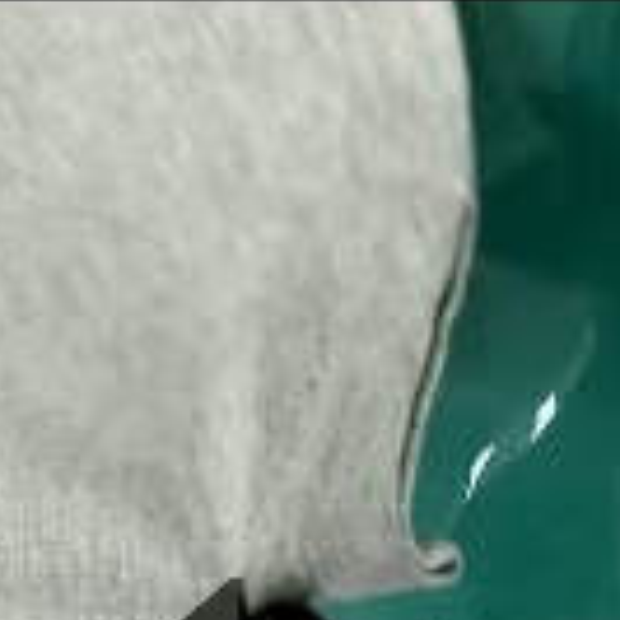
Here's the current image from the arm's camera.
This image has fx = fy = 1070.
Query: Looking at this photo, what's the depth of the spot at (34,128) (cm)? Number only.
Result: 21.2
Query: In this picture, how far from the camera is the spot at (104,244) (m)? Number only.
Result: 0.215
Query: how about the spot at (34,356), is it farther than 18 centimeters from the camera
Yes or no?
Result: yes
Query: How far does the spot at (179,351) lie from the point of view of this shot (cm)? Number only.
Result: 21.8
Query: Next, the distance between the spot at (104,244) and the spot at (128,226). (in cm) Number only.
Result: 0.6
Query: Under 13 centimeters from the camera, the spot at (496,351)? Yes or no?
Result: no
